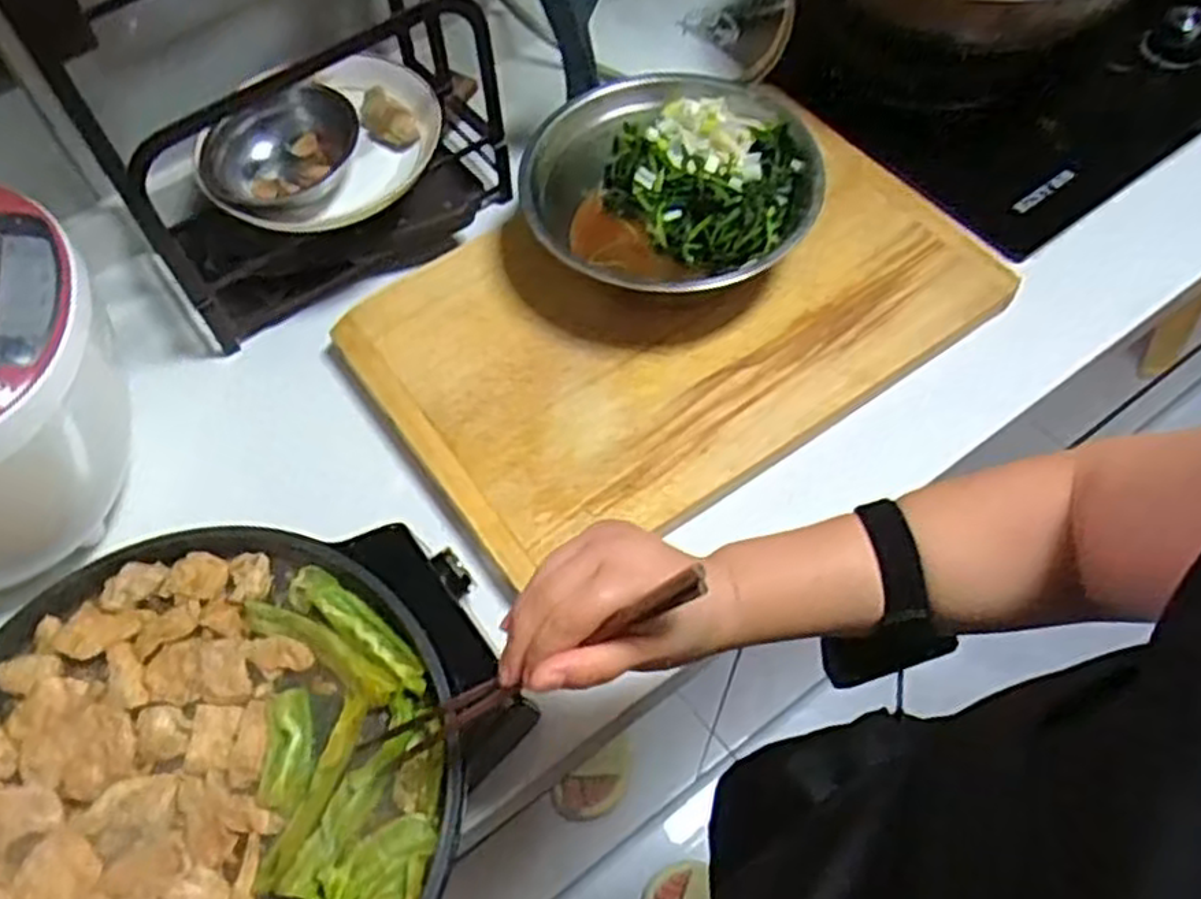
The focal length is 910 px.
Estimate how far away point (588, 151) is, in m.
0.70
